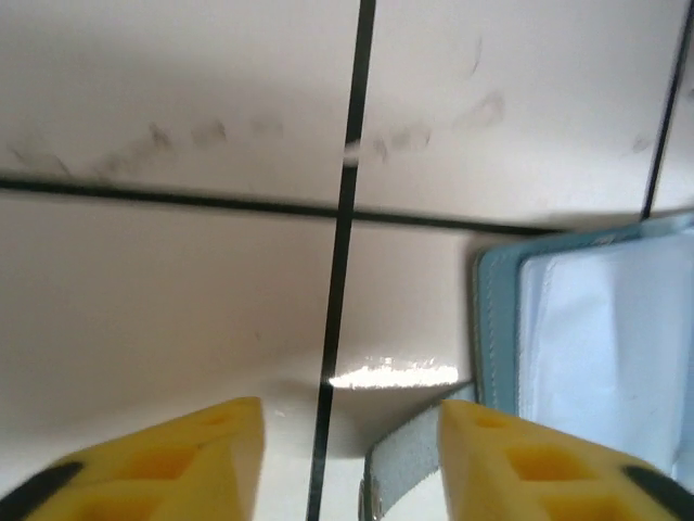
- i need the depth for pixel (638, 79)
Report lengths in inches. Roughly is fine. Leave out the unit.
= 5
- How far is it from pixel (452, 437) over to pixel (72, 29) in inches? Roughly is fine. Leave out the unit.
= 4
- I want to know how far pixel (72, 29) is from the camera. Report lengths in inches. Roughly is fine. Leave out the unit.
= 3
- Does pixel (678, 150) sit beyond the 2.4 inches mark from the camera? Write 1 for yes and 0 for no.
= 1
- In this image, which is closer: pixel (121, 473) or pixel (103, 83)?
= pixel (121, 473)
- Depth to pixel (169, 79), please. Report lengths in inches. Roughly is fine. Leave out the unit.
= 4
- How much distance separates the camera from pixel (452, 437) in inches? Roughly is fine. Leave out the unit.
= 3
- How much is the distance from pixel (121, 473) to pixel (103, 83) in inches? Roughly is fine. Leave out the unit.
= 3
